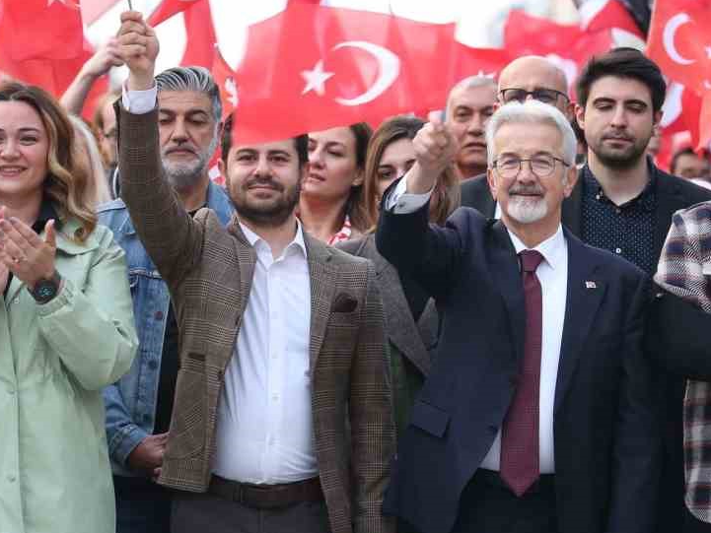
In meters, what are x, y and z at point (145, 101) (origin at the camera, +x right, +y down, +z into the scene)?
(-0.62, -0.49, 5.98)

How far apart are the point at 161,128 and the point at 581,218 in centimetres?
150

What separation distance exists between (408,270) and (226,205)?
1273mm

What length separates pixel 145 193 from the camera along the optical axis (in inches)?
240

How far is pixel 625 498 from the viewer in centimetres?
614

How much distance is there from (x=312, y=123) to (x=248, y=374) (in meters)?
0.89

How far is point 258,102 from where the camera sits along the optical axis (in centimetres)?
661

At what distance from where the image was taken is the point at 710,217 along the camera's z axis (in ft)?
20.7

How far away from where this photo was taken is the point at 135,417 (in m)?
6.67

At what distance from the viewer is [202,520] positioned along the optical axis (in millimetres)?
6197

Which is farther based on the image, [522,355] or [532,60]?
[532,60]

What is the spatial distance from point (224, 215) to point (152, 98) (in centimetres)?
120

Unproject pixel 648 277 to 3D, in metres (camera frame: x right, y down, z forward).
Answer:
(0.93, 0.03, 6.37)

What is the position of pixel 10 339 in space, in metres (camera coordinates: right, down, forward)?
(-1.03, 0.22, 6.06)

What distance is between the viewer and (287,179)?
6484mm

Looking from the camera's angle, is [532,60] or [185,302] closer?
[185,302]

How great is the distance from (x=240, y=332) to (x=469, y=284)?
0.73m

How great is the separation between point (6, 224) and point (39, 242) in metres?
0.11

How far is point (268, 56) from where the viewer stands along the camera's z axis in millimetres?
7011

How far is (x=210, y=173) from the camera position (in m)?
8.43
